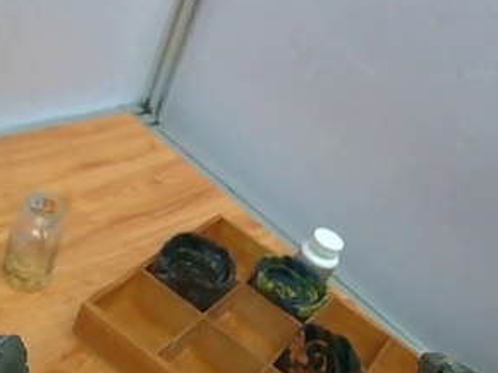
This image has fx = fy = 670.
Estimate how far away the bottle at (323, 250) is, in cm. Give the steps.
Physical span ~ 5.1 cm
Edge pixels: (311, 266), (337, 234)
Span in the image = sqrt((337 - 311)**2 + (266 - 234)**2) = 41 px
Distance = focal length * physical span / span in the image = 670 * 5.1 / 41 = 83.3 cm
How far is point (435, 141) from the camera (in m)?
0.857
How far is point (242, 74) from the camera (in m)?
1.000
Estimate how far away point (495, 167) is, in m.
0.821
